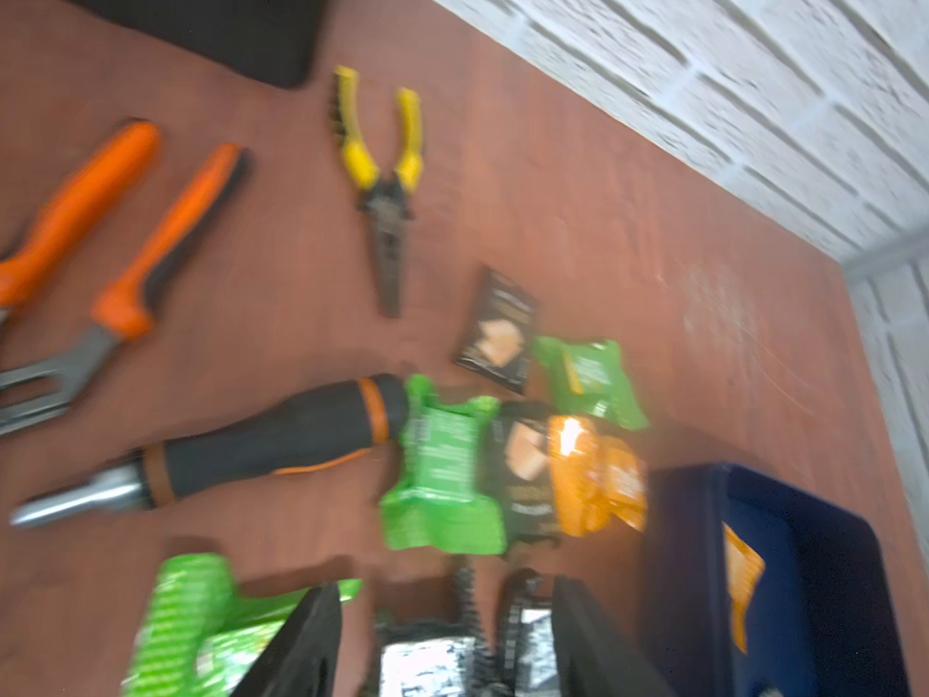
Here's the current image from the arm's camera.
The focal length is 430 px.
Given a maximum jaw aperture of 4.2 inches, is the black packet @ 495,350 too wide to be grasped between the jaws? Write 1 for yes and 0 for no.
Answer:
0
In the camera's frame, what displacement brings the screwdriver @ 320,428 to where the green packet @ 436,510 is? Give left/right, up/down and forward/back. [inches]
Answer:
Right 2.0 inches, down 1.7 inches and forward 1.1 inches.
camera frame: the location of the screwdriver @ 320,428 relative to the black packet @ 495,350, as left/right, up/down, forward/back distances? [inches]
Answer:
Left 3.4 inches, down 1.3 inches and back 3.2 inches.
